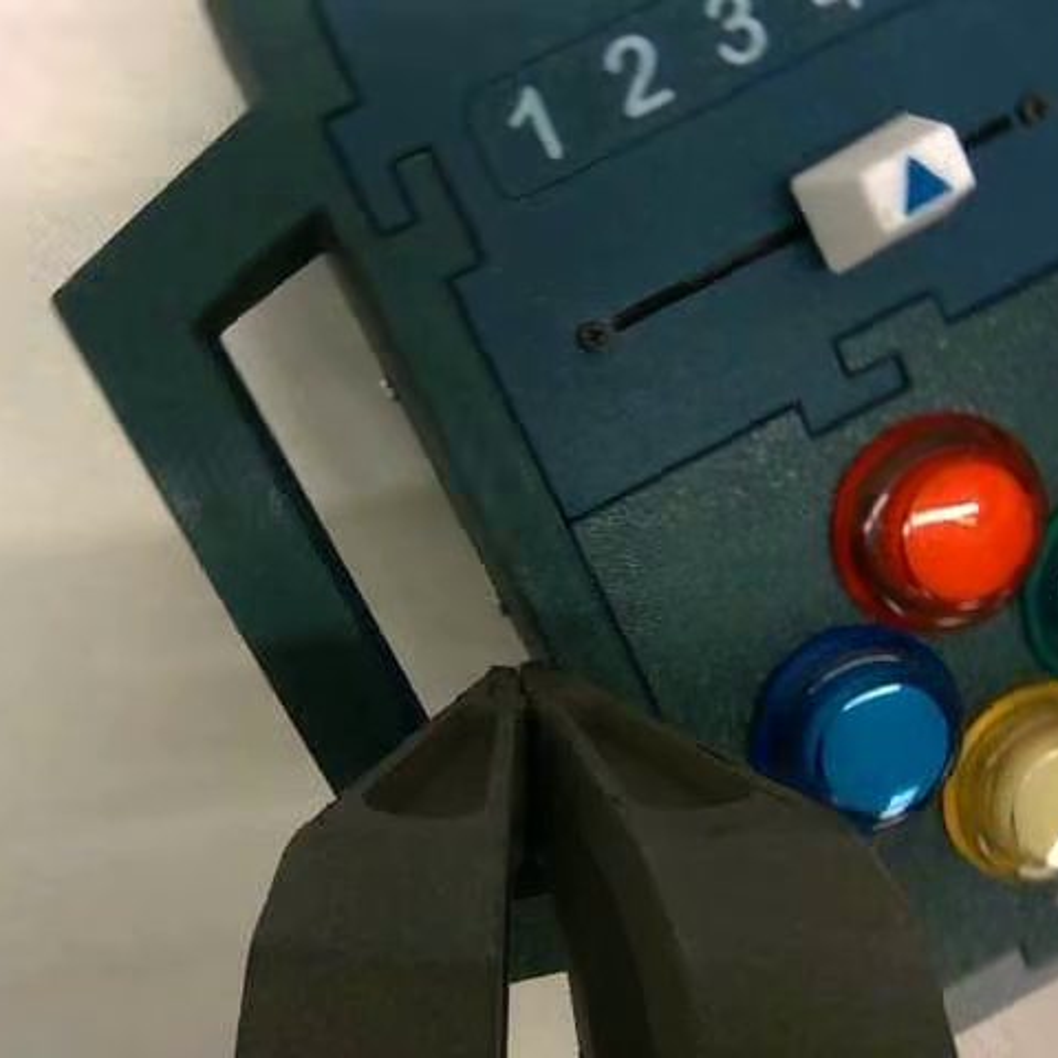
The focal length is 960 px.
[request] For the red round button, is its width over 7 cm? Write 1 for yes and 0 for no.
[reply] 0
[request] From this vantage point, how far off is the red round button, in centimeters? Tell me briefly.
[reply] Maybe 13.5 cm.
